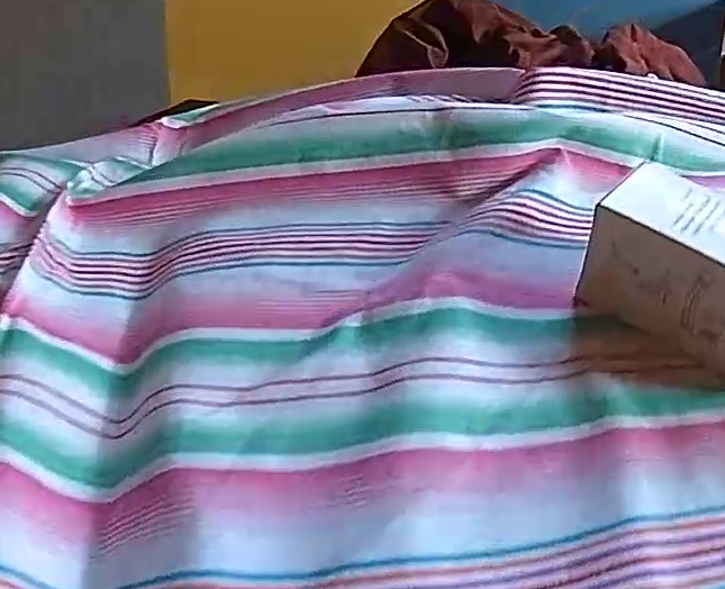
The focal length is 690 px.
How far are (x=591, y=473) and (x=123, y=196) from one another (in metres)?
0.273

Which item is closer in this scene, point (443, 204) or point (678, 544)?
point (678, 544)

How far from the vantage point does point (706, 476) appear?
0.218m

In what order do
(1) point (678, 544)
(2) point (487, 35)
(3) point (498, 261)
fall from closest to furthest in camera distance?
(1) point (678, 544) → (3) point (498, 261) → (2) point (487, 35)

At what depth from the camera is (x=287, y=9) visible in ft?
2.663

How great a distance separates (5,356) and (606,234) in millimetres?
247

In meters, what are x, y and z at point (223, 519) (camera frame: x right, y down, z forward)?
(-0.046, 0.069, 0.208)

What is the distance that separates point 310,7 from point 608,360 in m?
0.691

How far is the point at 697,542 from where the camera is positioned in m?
0.197

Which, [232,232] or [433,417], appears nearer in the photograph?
[433,417]

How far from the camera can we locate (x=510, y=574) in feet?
0.637

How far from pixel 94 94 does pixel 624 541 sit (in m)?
0.863

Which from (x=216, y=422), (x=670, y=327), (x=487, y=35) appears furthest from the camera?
(x=487, y=35)

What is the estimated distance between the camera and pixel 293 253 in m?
0.315

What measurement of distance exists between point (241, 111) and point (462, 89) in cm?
15.8

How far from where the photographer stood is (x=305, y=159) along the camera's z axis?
356 millimetres

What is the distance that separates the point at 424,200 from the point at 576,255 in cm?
8.1

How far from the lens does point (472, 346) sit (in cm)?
26.5

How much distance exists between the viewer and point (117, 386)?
274 millimetres

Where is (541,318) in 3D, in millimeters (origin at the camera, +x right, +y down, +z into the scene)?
(74, 10, 282)

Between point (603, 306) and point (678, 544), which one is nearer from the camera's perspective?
point (678, 544)

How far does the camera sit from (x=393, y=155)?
0.353m

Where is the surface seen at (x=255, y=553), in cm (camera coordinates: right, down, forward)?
(-3.5, 7.8, 20.1)
